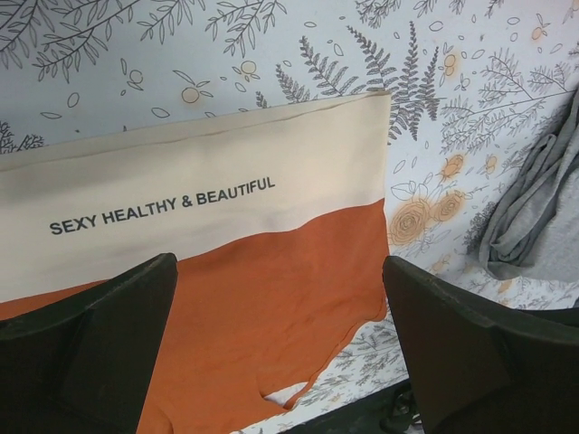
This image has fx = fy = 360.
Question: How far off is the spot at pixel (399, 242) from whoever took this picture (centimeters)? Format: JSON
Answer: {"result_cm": 30.1}

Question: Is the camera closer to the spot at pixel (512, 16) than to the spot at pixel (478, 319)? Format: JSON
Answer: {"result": false}

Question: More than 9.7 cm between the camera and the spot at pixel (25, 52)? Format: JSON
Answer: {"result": true}

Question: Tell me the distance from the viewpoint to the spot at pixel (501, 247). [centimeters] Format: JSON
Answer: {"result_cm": 32.2}

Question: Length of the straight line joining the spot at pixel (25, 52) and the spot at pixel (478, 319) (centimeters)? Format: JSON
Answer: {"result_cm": 19.1}

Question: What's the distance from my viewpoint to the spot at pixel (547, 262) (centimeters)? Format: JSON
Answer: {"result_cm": 36.6}

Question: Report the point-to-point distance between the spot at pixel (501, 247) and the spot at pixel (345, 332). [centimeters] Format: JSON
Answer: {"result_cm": 16.3}

